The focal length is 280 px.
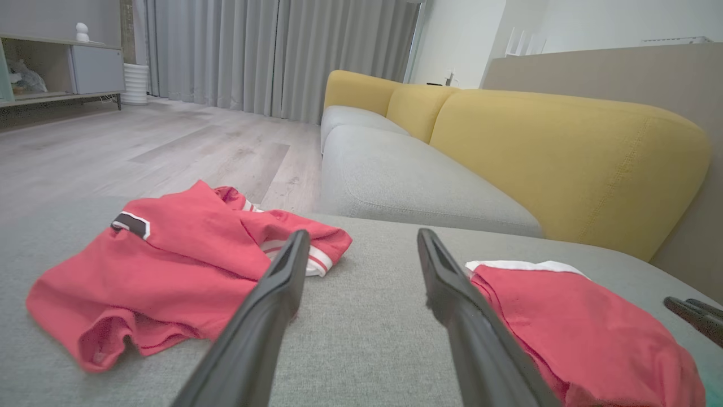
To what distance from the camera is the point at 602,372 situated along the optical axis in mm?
192

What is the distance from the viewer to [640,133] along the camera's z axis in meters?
0.600

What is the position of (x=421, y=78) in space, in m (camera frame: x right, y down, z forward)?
(0.599, -1.412, 2.799)

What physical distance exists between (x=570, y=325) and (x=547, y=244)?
0.323 m

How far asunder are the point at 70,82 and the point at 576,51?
291.9cm

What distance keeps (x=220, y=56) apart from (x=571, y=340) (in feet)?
12.548

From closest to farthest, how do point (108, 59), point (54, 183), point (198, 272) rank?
point (198, 272) → point (54, 183) → point (108, 59)

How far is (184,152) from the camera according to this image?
1.635 m

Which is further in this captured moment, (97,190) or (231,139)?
(231,139)

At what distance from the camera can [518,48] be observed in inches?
63.60

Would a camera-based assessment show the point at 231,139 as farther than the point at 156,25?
No

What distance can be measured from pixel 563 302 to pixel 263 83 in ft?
11.973

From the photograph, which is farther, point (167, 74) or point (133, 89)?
point (167, 74)

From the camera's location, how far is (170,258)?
215 millimetres

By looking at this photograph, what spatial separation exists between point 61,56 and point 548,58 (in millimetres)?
2867

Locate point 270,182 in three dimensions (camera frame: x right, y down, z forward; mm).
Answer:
(-490, -184, 1481)

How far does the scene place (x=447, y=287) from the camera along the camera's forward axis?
81mm

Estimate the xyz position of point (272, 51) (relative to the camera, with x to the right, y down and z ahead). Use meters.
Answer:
(-1.017, -1.877, 3.086)

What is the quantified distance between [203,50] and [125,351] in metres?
3.790

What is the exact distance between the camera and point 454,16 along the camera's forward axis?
2.231m

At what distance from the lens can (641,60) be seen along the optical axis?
0.831m

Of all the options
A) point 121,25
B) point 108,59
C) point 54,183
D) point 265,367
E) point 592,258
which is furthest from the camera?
point 121,25

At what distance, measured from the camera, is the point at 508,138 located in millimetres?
978
